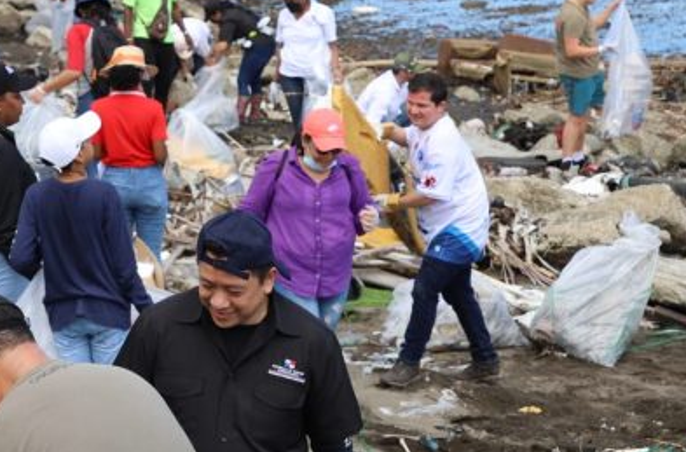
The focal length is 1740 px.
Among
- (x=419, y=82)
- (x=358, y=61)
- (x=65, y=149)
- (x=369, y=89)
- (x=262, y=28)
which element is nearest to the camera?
(x=65, y=149)

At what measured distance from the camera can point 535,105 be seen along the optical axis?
14924 millimetres

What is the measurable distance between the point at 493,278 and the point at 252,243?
225 inches

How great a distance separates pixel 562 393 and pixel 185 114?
445 cm

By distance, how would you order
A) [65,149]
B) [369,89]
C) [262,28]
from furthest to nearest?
[262,28], [369,89], [65,149]

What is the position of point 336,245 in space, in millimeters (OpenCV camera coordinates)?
(-29, 78, 7173)

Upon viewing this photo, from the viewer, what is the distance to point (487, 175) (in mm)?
12519

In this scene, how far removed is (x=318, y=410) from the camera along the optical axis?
438 centimetres

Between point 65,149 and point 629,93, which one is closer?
point 65,149

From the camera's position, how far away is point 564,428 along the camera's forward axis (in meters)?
7.82

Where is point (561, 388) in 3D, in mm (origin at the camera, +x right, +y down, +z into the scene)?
(1031, 768, 8391)

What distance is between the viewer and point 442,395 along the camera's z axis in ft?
26.8

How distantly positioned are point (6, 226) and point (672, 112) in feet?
29.9

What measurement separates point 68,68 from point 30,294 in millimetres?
5282

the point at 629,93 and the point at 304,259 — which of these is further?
the point at 629,93

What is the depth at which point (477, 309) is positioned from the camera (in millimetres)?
8384

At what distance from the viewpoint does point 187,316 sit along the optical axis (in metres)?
4.39

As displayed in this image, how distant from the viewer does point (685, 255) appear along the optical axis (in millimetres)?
10813

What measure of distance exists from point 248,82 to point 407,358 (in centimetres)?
636

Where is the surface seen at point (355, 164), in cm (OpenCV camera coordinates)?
(5, -25, 724)

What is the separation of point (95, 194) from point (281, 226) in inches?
38.7

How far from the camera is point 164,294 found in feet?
26.6

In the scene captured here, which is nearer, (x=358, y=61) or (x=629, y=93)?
(x=629, y=93)
